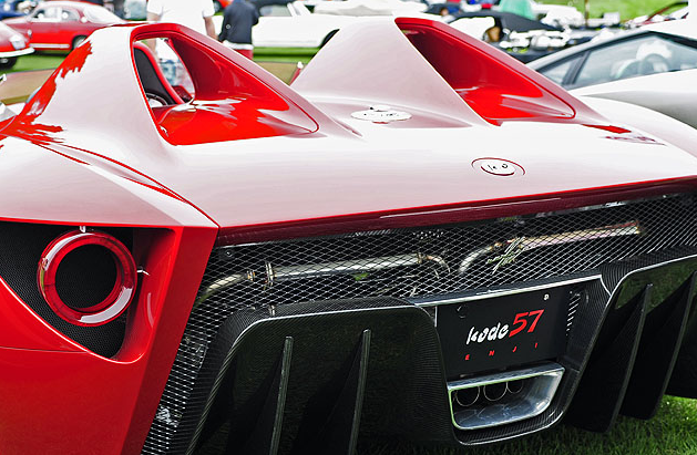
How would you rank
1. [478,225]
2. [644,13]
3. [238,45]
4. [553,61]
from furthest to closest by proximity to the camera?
[644,13]
[238,45]
[553,61]
[478,225]

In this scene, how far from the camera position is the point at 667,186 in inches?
92.7

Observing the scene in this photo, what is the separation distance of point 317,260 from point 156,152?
0.43 metres

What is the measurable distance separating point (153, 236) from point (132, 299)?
14cm

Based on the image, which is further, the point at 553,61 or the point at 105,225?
the point at 553,61

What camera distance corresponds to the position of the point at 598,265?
7.64 feet

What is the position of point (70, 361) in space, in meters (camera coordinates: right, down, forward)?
(-0.55, 0.27, 1.84)

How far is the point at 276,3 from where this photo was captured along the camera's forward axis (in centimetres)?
2210

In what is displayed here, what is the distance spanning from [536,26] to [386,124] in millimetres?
12552

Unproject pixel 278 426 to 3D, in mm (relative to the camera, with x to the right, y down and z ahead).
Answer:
(-147, 420, 1957)

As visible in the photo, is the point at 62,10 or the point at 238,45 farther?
the point at 62,10

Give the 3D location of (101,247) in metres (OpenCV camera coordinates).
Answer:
(-0.51, 0.04, 1.91)

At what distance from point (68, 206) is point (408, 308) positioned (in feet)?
2.35

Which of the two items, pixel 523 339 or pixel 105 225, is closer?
pixel 105 225

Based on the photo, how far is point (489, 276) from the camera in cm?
219

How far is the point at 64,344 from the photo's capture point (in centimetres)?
184

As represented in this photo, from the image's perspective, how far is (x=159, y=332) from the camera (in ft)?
6.05

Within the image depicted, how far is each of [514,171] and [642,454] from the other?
103cm

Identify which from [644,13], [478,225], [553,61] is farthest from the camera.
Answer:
[644,13]

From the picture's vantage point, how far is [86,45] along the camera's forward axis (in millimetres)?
2599

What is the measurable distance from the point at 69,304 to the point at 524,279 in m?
1.04

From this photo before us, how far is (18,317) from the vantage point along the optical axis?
1858 mm

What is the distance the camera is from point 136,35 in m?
2.54
